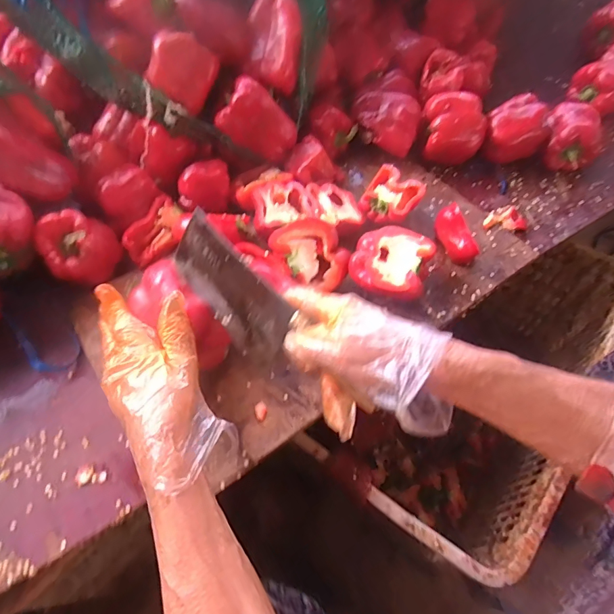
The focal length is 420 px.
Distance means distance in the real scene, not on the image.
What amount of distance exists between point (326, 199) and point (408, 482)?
49.7 cm

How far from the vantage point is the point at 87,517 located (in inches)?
16.09

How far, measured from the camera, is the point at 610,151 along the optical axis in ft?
2.21

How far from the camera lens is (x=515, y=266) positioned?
54.1 centimetres

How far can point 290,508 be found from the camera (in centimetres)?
72.5

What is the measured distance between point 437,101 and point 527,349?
531mm

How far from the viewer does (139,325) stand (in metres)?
0.38

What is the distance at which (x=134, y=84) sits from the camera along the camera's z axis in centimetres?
54.0

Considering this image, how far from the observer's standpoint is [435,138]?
0.61 metres

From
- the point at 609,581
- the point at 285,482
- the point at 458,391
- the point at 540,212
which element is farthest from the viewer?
the point at 285,482

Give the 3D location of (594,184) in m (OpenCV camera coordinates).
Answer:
(0.441, -0.188, 0.645)

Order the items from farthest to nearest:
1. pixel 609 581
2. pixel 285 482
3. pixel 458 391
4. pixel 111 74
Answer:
1. pixel 285 482
2. pixel 111 74
3. pixel 609 581
4. pixel 458 391

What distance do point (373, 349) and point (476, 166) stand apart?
493 millimetres

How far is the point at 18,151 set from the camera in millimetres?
494

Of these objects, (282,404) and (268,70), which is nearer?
(282,404)

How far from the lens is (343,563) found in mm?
692

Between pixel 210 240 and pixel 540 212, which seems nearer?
pixel 210 240

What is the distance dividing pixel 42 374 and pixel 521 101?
2.474 ft

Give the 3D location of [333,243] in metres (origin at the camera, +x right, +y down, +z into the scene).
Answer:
(0.033, -0.078, 0.512)

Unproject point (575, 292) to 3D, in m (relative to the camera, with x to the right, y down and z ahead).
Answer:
(0.459, -0.025, 0.719)

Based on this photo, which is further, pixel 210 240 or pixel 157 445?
pixel 210 240

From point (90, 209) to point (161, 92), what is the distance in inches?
8.07

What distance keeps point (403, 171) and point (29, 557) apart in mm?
655
